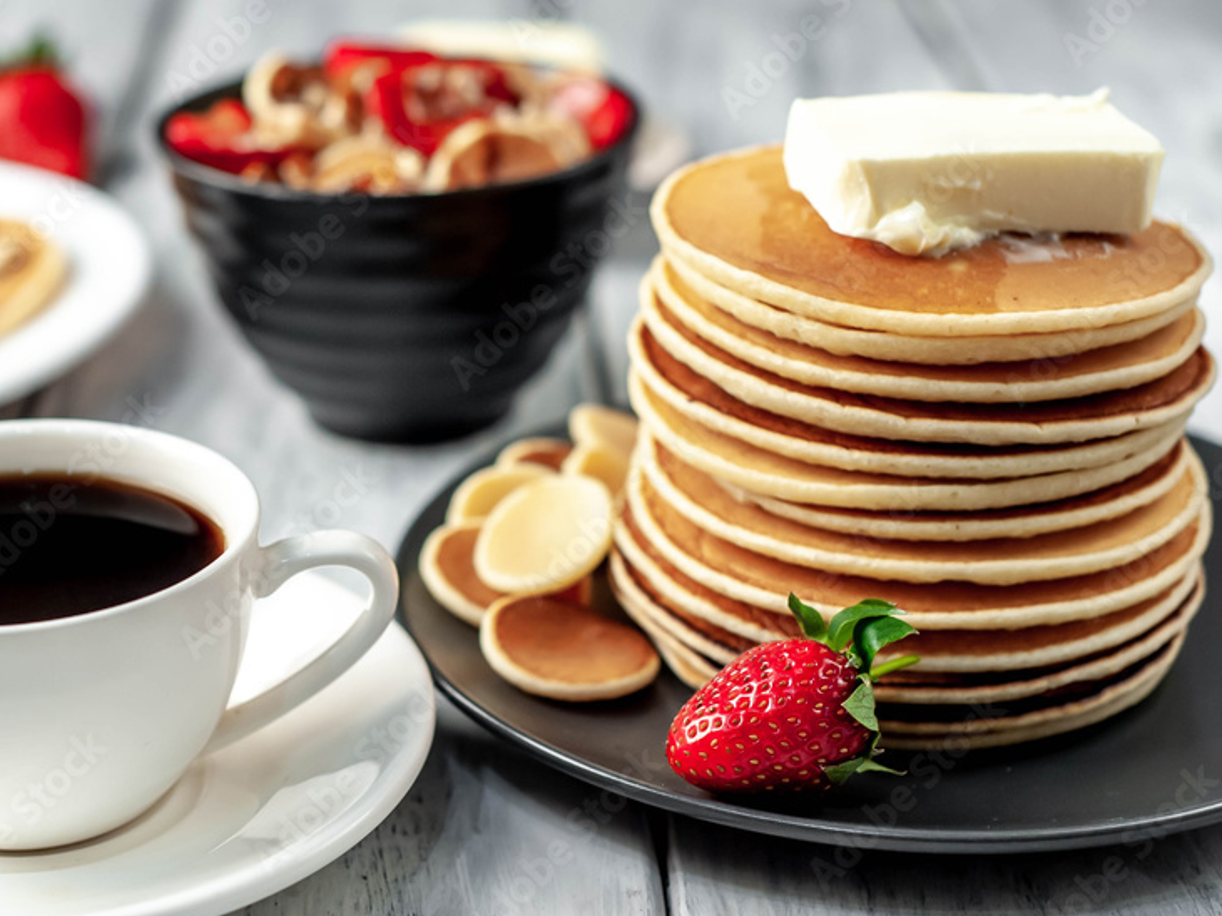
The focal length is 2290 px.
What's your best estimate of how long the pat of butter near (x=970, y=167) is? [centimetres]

7.8 centimetres.

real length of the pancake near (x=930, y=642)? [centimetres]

11.5 centimetres.

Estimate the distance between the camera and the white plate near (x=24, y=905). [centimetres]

42.5 centimetres.

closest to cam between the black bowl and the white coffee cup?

The white coffee cup.

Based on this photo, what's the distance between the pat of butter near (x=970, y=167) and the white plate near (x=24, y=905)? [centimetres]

24.0 centimetres.

